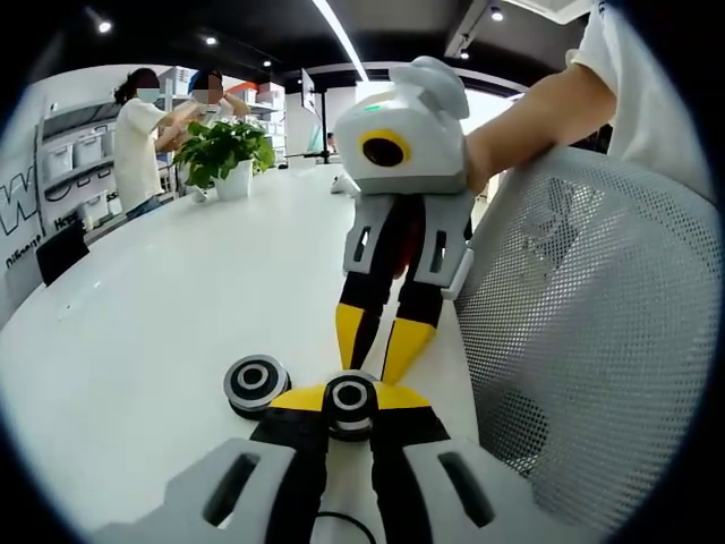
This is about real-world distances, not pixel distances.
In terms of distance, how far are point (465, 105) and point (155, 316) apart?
0.34 meters

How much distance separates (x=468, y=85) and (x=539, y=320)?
668.6 centimetres

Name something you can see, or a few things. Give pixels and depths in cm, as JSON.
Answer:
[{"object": "metal wheel", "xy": [350, 399], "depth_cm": 12.2}]

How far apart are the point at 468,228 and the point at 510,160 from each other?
13.8 cm

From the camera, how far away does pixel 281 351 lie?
0.567ft

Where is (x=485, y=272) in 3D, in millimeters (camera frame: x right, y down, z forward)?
(131, -5, 223)

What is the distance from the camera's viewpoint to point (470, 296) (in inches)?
9.20

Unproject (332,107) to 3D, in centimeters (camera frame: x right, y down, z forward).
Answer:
(-62.9, -416.0, 477.0)

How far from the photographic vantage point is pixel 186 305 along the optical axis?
21.6cm

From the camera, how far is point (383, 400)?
0.09 m

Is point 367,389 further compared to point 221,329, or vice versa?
point 221,329

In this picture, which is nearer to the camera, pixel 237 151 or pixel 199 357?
pixel 199 357

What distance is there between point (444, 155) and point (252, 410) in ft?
0.58

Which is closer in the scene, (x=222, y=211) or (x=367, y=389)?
(x=367, y=389)

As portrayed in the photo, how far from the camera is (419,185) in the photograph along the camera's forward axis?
5.40 inches

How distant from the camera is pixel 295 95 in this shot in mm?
4428

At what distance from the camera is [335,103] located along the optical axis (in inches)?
186.31

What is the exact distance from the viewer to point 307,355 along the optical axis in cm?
17.1
